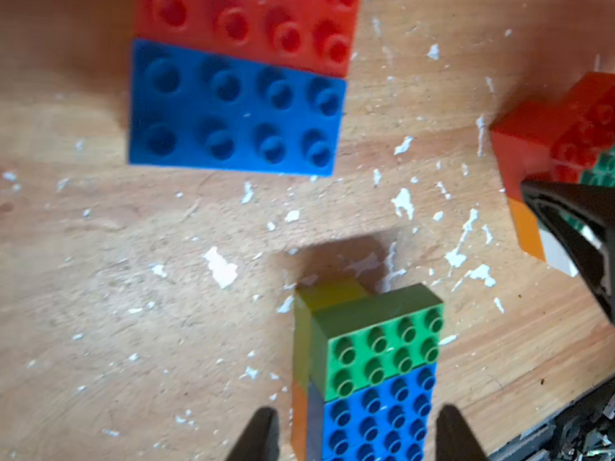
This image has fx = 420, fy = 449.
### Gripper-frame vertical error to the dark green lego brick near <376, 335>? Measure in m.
down 0.047 metres

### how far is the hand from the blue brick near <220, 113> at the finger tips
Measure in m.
0.087 metres

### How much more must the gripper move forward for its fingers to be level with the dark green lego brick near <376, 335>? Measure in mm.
75 millimetres

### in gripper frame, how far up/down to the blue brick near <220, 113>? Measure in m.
up 0.053 metres

